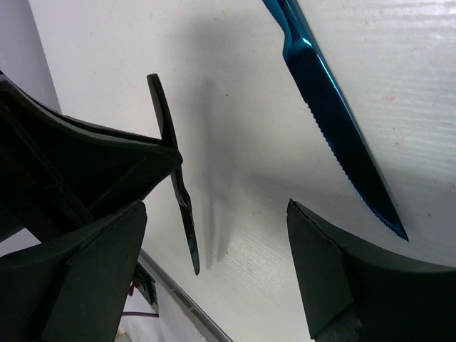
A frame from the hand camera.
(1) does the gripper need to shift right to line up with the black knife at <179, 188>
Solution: No.
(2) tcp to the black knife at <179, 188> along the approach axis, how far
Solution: 2 in.
